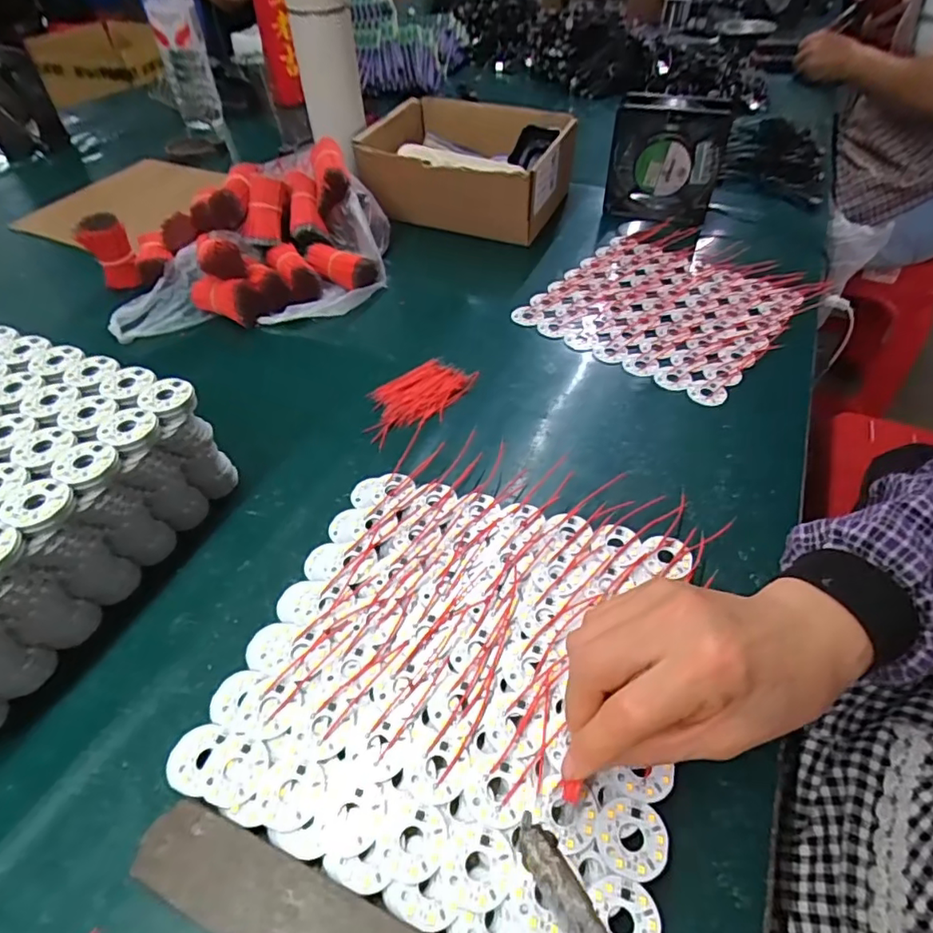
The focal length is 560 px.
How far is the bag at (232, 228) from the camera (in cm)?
59.1
